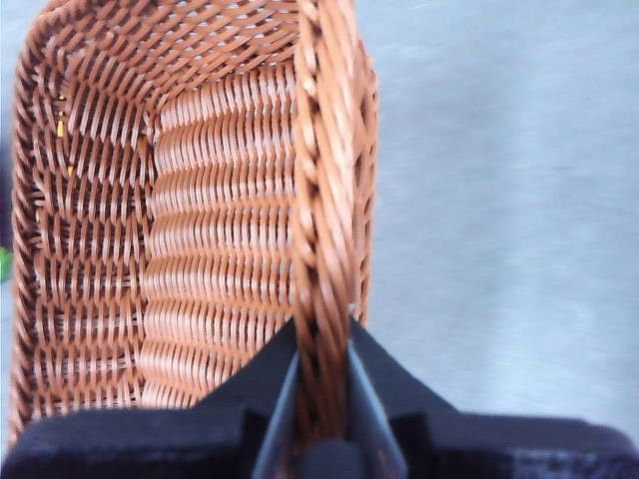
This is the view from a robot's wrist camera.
From the viewpoint of this photo, pixel x=459, y=352 is 39.2 centimeters away.
The camera is separated from pixel x=603, y=230 by 41.6 centimeters.
As for pixel x=137, y=281 and pixel x=15, y=449, the farther away is pixel x=137, y=281.
Measured in 3D, the distance from pixel x=128, y=98 to pixel x=459, y=352 is 31.9 centimeters.
